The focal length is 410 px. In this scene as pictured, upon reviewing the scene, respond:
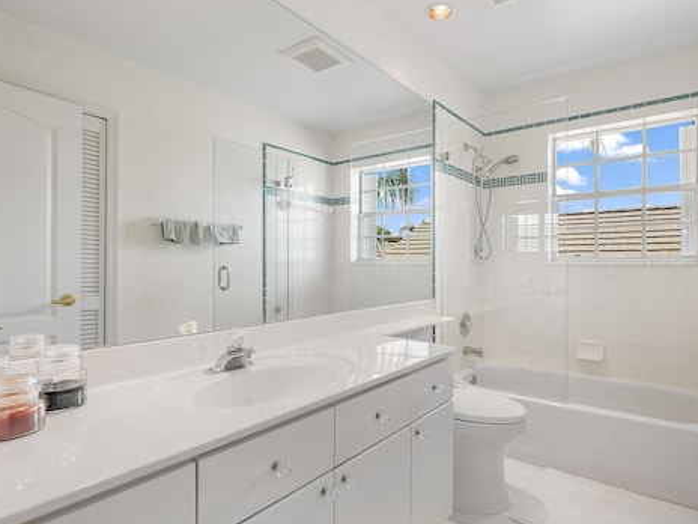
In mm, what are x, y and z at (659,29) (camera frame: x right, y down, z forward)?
(1852, -1385, 2257)

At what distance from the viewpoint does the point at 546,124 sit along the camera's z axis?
2823 mm

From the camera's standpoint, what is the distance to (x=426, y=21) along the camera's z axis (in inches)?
92.6

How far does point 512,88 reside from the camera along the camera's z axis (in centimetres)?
310

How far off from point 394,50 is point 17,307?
2114mm

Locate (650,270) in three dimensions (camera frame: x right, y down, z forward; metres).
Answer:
(2.02, 0.05, 2.51)

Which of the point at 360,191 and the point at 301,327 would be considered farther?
the point at 360,191

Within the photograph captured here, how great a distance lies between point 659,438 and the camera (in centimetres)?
187

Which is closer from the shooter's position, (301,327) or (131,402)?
(131,402)

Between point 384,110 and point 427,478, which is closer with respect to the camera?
point 427,478

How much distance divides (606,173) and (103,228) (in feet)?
9.55

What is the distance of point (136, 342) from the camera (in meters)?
1.30

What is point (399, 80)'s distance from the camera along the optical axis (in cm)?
237

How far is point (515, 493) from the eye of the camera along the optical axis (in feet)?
6.65

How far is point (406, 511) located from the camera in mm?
1363

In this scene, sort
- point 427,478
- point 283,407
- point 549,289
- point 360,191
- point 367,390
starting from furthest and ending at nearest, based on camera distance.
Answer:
point 549,289 > point 360,191 > point 427,478 > point 367,390 > point 283,407

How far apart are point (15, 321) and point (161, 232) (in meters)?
0.42

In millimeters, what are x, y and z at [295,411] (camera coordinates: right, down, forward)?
(-119, 352, 981)

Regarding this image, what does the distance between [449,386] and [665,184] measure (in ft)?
7.09

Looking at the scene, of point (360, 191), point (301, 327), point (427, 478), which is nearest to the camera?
point (427, 478)

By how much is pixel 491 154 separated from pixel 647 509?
7.86 feet

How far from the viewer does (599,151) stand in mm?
2700

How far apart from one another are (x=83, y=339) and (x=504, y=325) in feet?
8.04
